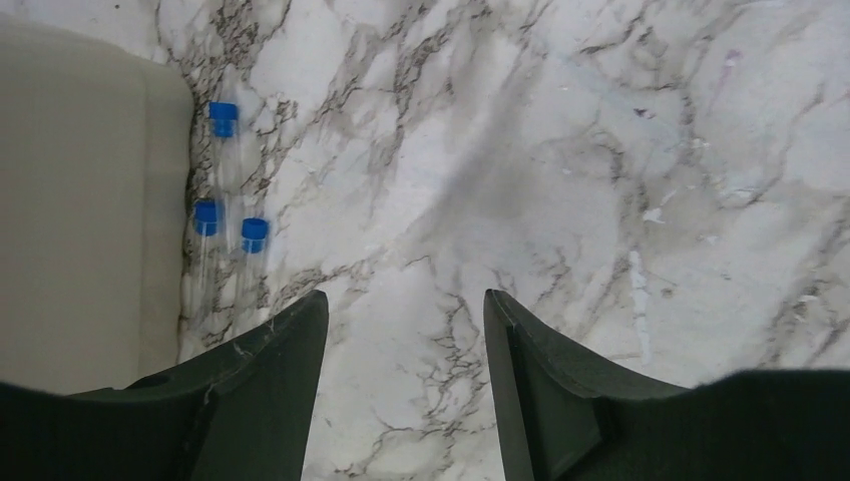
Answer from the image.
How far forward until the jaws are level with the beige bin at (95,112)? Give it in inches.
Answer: 2.6
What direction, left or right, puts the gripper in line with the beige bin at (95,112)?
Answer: left
